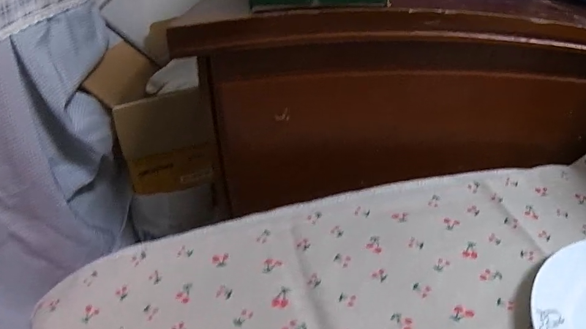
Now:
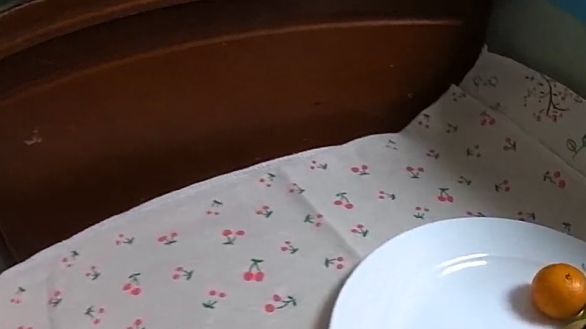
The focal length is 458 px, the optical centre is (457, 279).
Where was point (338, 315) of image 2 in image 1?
[535, 289]
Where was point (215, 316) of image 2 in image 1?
[442, 276]
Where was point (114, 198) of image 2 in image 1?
[339, 177]
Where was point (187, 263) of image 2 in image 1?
[417, 237]
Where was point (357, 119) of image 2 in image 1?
[538, 150]
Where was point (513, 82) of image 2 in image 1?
out of view
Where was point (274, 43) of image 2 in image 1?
[488, 84]
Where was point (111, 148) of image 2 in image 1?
[347, 139]
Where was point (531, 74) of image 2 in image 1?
out of view
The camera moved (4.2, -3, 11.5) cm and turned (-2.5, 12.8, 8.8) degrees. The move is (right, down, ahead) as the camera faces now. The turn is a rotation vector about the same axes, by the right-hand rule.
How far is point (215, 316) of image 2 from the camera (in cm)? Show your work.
Same point in image 1: (442, 276)
Lens distortion: too large to triangulate
Estimated depth ≈ 22.4 cm
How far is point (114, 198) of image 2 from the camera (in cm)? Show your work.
Same point in image 1: (339, 177)
Lens distortion: too large to triangulate
Estimated depth ≈ 28.1 cm
